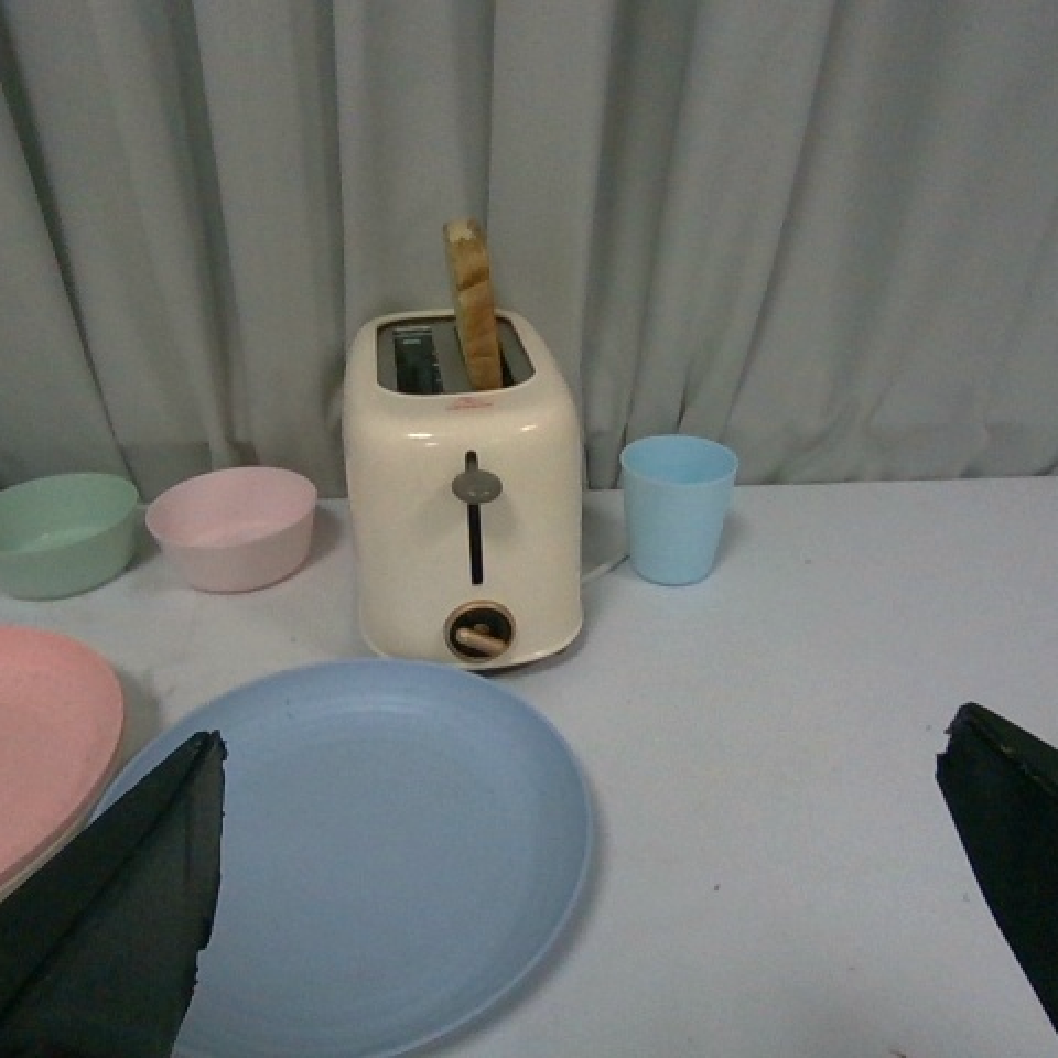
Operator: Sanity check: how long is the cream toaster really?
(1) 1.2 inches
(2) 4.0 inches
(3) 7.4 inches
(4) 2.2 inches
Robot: (3) 7.4 inches
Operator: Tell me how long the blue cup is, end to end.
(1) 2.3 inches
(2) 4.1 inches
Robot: (2) 4.1 inches
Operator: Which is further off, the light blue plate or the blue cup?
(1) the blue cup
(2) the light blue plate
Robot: (1) the blue cup
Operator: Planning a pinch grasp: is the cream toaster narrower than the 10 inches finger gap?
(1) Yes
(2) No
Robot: (1) Yes
